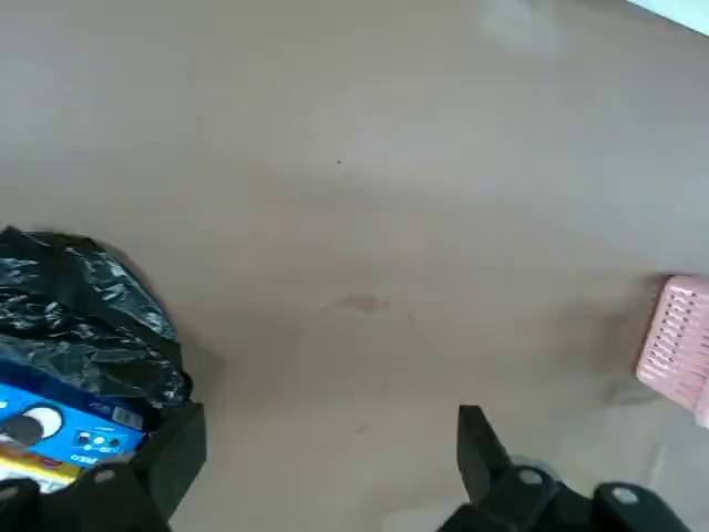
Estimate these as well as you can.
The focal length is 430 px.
Counting only the direction the gripper points, the bag at [81, 321] is ahead of the jaw tips by 23.2 centimeters.
Relative to my fingers, the bag at [81, 321] is on my left.
